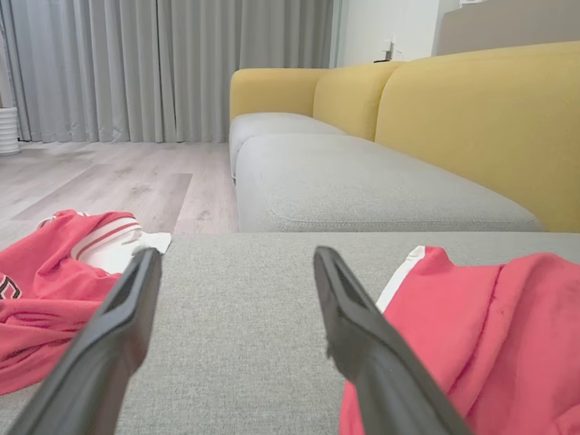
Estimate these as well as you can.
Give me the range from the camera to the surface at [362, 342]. 0.08 metres
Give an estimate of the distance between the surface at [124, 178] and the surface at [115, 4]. 1.99 metres
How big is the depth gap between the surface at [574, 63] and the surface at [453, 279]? 0.48 metres
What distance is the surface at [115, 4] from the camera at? 3.25 metres
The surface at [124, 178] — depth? 2.27 metres
